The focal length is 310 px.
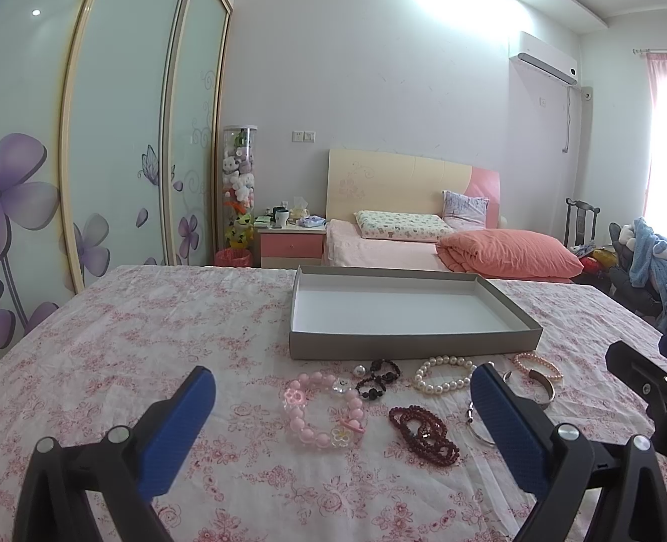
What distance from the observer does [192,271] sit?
545mm

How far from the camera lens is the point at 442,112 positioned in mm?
2179

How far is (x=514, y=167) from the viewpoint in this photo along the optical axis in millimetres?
2368

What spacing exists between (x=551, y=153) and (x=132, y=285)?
336.0cm

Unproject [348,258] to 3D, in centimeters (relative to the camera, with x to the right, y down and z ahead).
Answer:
(7.9, -6.3, 161.9)

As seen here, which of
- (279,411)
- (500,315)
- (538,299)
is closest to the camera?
(279,411)

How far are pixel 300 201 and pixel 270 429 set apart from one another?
6.874 ft

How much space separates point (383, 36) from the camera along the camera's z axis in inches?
75.98

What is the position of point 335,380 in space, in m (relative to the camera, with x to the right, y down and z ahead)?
(0.001, 0.106, 0.286)

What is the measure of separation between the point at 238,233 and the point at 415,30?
2.207 meters

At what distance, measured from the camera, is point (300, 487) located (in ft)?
0.581

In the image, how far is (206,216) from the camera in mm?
2120

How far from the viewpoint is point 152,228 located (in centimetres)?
134.1

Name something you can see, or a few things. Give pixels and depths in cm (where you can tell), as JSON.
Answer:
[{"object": "dark red bead string", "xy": [424, 433]}, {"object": "pink bead bracelet", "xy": [323, 415]}, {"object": "white pearl bracelet", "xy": [444, 375]}, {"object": "shallow grey box", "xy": [416, 345], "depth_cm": 32.2}, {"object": "black bead bracelet", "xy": [379, 380]}]

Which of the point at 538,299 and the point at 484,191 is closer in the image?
the point at 538,299

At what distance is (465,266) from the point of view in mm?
1439

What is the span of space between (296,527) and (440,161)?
99.56 inches

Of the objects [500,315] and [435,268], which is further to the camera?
[435,268]
